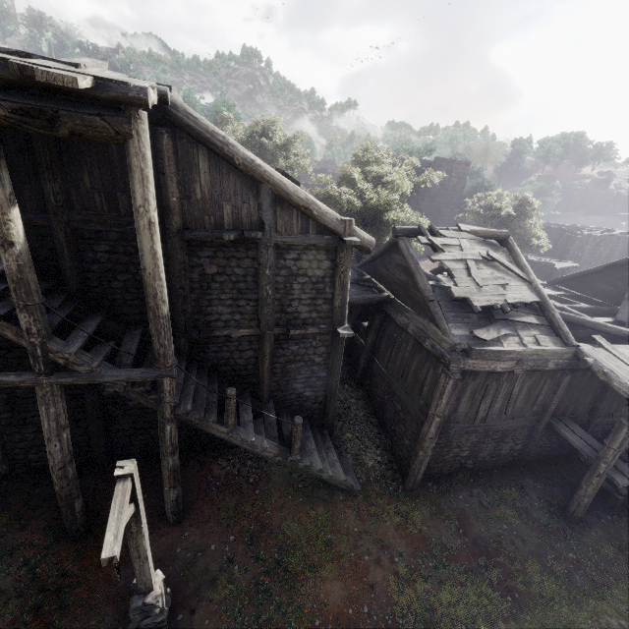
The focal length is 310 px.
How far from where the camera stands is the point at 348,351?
16672 millimetres

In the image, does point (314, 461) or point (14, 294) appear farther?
point (314, 461)

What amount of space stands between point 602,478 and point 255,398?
37.9ft

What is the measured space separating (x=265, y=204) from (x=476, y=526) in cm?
1202

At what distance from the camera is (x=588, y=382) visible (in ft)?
38.5

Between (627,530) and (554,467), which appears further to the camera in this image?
(554,467)

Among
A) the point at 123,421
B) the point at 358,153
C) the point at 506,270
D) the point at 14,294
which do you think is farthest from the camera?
the point at 358,153

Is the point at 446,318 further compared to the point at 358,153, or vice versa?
the point at 358,153

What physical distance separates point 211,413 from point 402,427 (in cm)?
713

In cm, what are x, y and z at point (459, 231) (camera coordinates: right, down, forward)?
(592, -339, 1285)

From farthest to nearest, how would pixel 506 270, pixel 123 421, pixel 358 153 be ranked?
1. pixel 358 153
2. pixel 506 270
3. pixel 123 421

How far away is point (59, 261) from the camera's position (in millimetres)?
7730

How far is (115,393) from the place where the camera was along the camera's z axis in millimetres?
9477

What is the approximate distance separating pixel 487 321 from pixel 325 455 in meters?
7.20

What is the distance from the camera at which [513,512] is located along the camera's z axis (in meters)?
10.7

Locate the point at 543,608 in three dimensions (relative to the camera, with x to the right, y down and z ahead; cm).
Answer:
(612, 785, 838)

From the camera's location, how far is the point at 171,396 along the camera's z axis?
7578 mm

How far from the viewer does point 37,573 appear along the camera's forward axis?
762cm

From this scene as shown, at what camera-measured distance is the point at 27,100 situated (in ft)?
16.1

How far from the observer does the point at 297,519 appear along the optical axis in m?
9.77

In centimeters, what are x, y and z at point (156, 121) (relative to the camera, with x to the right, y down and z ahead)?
(-359, -439, 716)

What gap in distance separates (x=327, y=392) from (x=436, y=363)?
3.98 meters

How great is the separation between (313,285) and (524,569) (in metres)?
10.5
